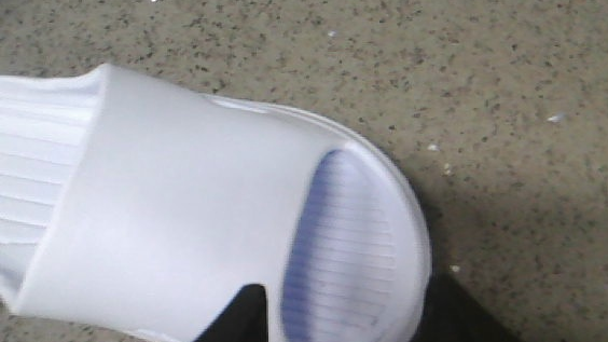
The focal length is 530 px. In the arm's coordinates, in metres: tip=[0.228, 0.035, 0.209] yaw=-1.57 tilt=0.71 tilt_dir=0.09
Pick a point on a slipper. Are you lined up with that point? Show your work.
Slipper: at (154, 196)
Spot straight below the gripper: (366, 334)
Offset right in the image: about -0.065 m
Offset up in the image: about 0.043 m
Image right, in the arm's axes = (cos(yaw), sin(yaw)) = (cos(-1.57), sin(-1.57)) = (0.001, -1.000)
Image up, in the arm's axes = (-sin(yaw), cos(yaw)) = (1.000, 0.001)
Move = offset right * image right + offset up * image up = -0.065 * (0.001, -1.000) + 0.043 * (1.000, 0.001) = (0.043, 0.065) m
New position = tip + move = (0.228, 0.035) + (0.043, 0.065) = (0.271, 0.100) m
Distance to move = sqrt(0.043^2 + 0.065^2) = 0.078 m
Lined up (within 0.02 m)? 0.078 >= 0.02, so no
